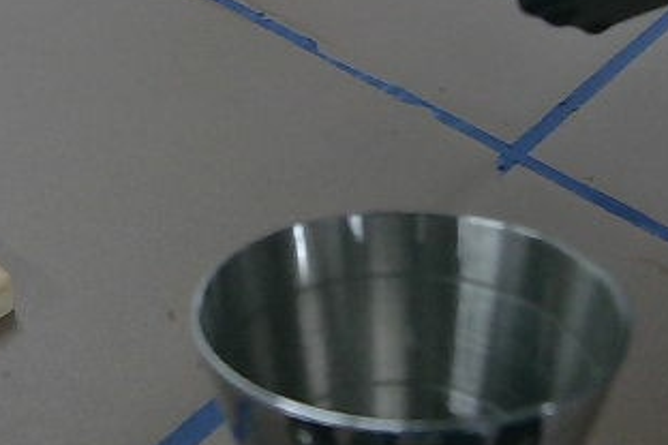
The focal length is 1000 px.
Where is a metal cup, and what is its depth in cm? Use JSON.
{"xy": [416, 366], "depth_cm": 13.7}
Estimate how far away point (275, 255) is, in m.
0.130
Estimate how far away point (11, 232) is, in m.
0.414
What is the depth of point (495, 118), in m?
0.531
